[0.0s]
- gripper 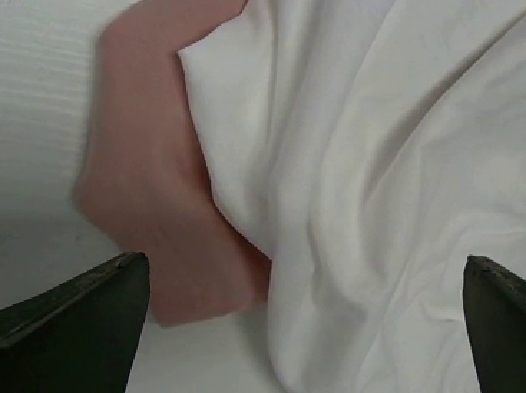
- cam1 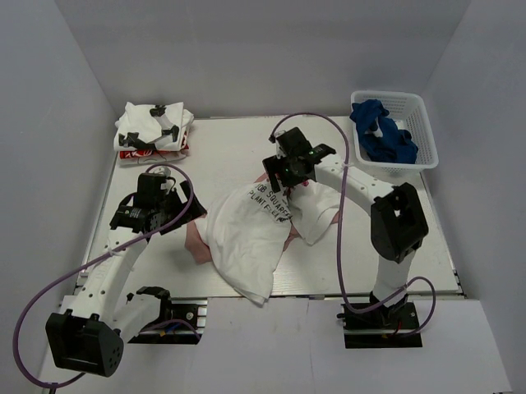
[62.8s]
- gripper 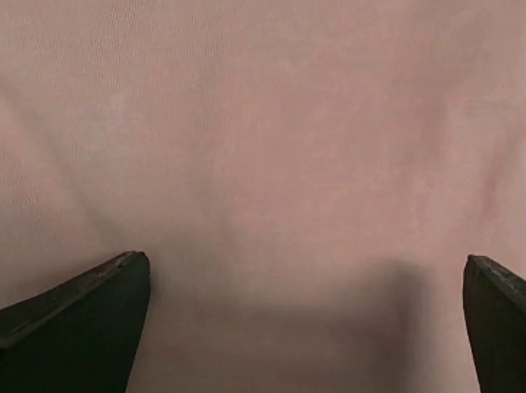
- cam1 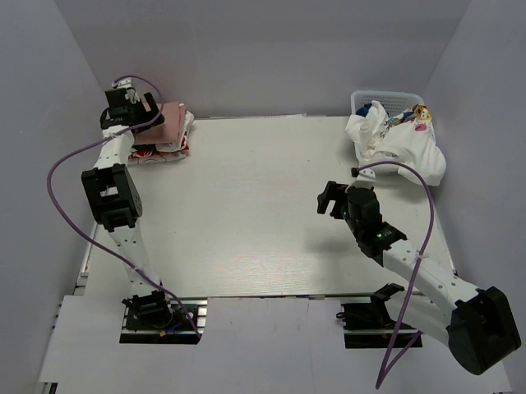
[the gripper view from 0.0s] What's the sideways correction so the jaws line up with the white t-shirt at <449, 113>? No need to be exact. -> Right: 6 centimetres
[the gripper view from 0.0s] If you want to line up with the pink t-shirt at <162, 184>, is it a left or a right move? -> Left
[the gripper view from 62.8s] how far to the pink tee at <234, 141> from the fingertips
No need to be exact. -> 5 centimetres
